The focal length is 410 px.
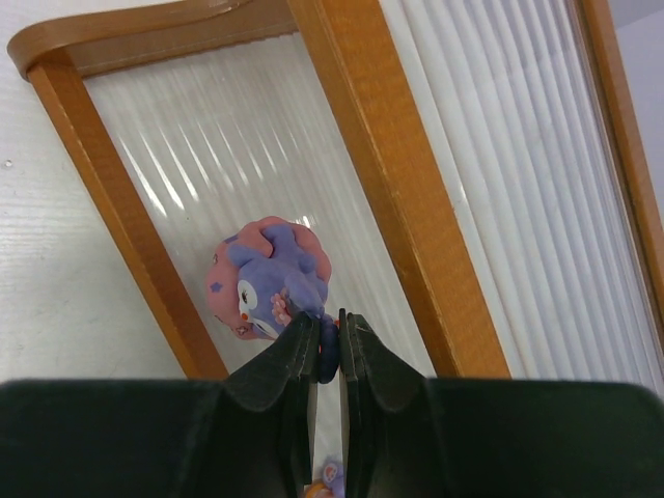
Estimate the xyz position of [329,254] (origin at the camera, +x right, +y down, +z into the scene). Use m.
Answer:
(0.000, 0.005, 0.265)

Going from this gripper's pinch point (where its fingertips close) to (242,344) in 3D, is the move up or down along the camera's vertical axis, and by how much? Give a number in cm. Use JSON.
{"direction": "down", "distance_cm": 3.6}

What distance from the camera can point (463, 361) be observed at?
105 mm

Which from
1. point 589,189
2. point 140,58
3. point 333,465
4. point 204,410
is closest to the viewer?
point 204,410

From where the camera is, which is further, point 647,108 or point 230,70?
point 647,108

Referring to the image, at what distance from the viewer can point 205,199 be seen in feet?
0.737

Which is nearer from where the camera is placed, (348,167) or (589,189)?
(589,189)

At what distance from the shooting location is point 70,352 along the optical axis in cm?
19.0

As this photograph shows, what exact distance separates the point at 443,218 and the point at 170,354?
17.0cm

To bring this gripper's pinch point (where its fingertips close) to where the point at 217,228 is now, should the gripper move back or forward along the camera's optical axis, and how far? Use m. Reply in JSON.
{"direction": "forward", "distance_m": 0.078}

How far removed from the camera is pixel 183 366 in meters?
0.199

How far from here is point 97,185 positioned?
17.8 centimetres

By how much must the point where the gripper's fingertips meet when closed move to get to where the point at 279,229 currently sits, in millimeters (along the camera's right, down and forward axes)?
(-19, -26, 28)

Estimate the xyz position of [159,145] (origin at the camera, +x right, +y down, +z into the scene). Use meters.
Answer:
(-0.089, -0.053, 0.212)

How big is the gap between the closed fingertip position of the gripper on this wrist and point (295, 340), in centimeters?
4.5

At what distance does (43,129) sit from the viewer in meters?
0.188

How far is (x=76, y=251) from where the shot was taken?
19.3 cm

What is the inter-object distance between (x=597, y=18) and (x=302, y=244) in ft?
0.472

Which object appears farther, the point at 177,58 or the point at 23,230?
the point at 177,58

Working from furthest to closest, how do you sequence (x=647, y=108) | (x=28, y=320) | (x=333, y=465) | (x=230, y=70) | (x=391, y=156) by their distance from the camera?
(x=647, y=108)
(x=333, y=465)
(x=230, y=70)
(x=28, y=320)
(x=391, y=156)

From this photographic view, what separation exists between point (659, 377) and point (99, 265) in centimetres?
26.7

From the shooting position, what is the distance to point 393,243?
10.1 centimetres

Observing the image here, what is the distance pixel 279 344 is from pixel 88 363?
0.462ft

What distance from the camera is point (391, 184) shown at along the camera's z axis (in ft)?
0.311

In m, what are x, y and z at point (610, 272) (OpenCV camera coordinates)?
(0.113, 0.010, 0.163)

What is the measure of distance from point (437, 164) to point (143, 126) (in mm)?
165

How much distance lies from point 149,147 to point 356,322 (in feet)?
0.498
